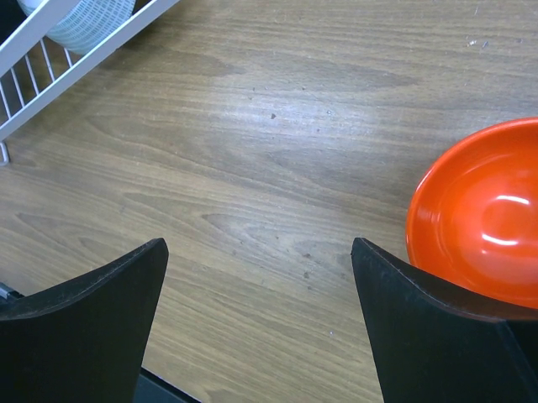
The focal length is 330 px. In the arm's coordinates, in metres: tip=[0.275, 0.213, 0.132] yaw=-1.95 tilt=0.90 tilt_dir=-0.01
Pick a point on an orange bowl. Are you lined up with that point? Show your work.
Orange bowl: pixel (472, 231)
Where the gripper would land if lowered straight down: (326, 221)
Offset right in the image: about 0.095 m
Offset up in the image: about 0.000 m
Image right, in the arm's axes = (cos(yaw), sin(yaw)) = (cos(-1.95), sin(-1.95)) = (-0.370, -0.929)
Image up, in the arm's axes = (-sin(yaw), cos(yaw)) = (0.929, -0.370)
Move = offset right * image right + offset up * image up = 0.095 * (-0.370, -0.929) + 0.000 * (0.929, -0.370) = (-0.035, -0.088) m
New position = tip + move = (0.275, 0.213) + (-0.035, -0.088) = (0.240, 0.125) m
Distance to move = sqrt((-0.035)^2 + (-0.088)^2) = 0.095 m
Lined up (within 0.02 m)? 0.095 >= 0.02, so no
